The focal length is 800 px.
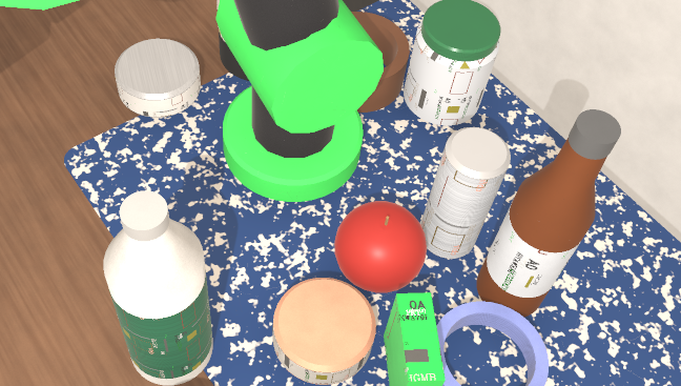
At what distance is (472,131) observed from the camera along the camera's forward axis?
0.655 metres

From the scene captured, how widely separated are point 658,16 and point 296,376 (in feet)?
2.002

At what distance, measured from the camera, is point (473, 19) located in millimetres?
766

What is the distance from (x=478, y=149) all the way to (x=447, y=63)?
0.141 metres

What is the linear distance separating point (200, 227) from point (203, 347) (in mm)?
141

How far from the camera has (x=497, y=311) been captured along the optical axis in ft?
2.255

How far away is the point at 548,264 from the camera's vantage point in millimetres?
633

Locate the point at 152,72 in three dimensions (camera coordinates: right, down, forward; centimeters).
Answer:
(-18.9, -12.2, 79.3)

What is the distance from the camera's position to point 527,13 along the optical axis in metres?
1.114

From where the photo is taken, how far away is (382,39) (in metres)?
0.854

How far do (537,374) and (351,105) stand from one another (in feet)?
0.889

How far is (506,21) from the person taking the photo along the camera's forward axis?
1.158 m

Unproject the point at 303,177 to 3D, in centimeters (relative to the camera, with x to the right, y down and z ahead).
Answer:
(-3.5, -1.5, 73.6)

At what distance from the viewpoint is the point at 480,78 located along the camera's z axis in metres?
0.777

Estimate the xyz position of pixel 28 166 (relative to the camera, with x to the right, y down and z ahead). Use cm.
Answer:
(-30.1, -2.5, 75.9)

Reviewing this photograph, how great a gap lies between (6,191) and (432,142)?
0.419 metres

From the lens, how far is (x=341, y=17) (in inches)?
25.06
